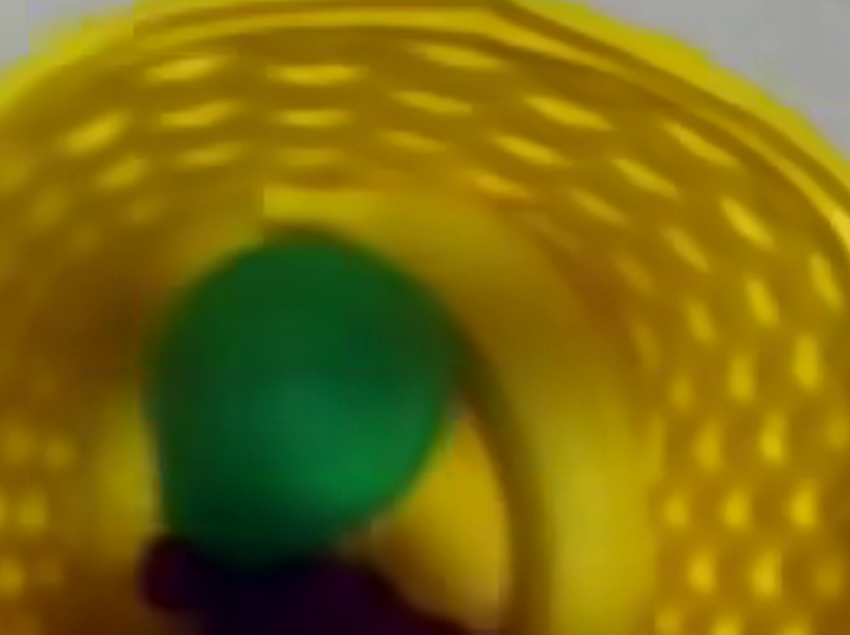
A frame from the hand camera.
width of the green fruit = 6.0cm
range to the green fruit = 24.4cm
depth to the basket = 22.8cm
